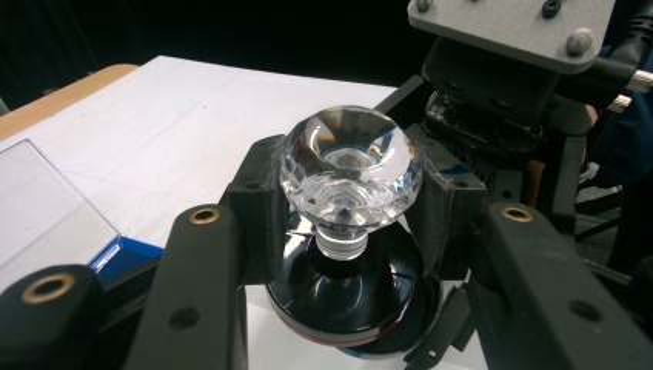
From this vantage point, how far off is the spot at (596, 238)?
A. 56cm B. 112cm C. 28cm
B
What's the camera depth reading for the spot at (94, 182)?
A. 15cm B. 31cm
B
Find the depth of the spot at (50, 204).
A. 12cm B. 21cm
B
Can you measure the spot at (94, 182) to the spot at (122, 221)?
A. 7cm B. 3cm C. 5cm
A
